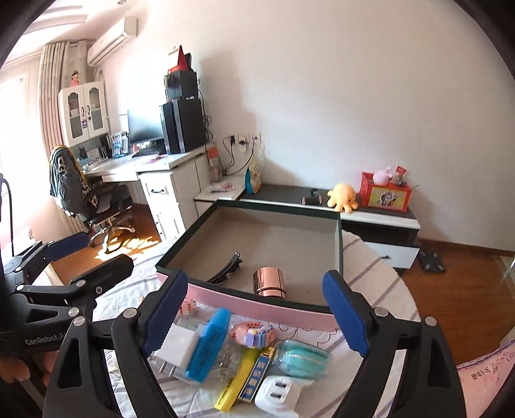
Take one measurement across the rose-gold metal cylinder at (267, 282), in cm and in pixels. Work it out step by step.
Physical size ≈ 4.3 cm
Edges: (253, 282), (284, 282)
Size in pixels = 284 − 253 = 31 px
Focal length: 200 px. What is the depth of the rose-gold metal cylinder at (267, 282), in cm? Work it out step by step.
Depth = focal length × physical size ÷ size in pixels = 200 × 4.3 ÷ 31 = 27.7 cm
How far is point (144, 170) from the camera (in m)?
1.088
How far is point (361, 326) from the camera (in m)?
0.062
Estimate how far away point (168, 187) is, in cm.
109.1
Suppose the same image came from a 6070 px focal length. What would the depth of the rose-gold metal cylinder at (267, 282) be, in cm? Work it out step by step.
Depth = focal length × physical size ÷ size in pixels = 6070 × 4.3 ÷ 31 = 842.0 cm
